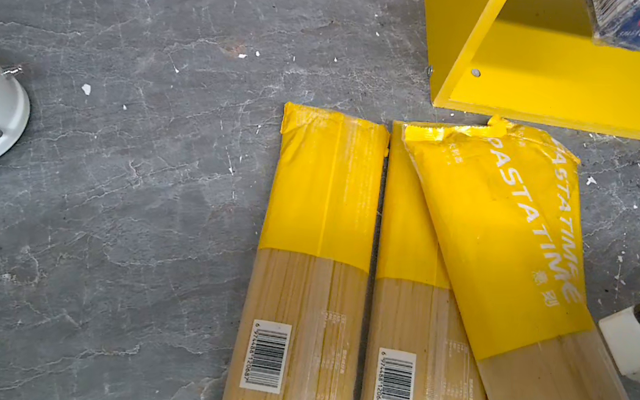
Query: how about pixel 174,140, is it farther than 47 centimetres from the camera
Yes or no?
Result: no
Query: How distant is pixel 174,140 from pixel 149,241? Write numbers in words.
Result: eight centimetres
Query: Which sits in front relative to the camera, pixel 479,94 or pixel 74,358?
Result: pixel 74,358
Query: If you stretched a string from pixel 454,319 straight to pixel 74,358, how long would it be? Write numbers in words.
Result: twenty-five centimetres
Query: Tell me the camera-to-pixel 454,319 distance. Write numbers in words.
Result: twenty-eight centimetres
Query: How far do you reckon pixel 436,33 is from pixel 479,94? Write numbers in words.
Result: seven centimetres
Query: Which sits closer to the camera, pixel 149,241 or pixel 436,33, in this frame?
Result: pixel 149,241
